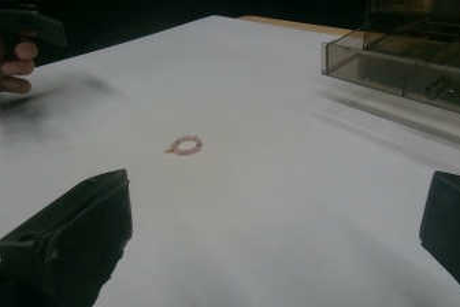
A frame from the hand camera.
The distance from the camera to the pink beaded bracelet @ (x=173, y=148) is twenty-six centimetres.
